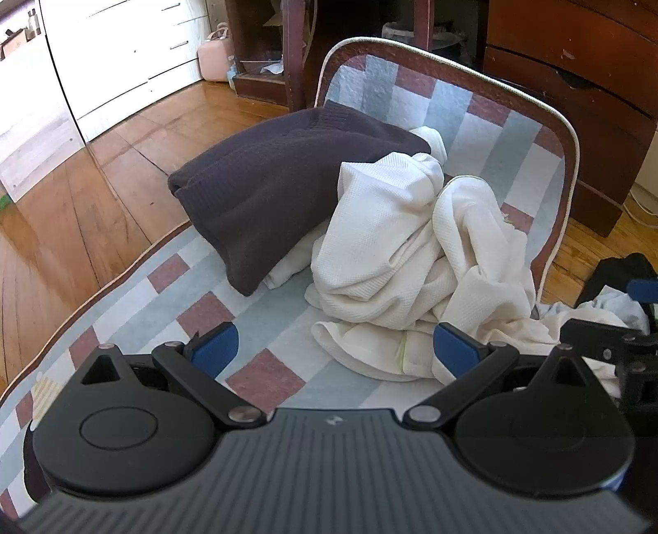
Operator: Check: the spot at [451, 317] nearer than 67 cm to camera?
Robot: yes
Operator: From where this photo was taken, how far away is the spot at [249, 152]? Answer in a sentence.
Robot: The depth is 41.1 cm.
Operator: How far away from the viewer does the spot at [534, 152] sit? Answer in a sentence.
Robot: I'd say 44.6 cm.
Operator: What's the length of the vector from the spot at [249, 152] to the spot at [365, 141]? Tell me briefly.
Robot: ~17.1 cm
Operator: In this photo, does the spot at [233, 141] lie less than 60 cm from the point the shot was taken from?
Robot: yes
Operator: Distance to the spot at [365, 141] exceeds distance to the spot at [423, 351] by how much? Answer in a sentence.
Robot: The gap is 10.3 cm.
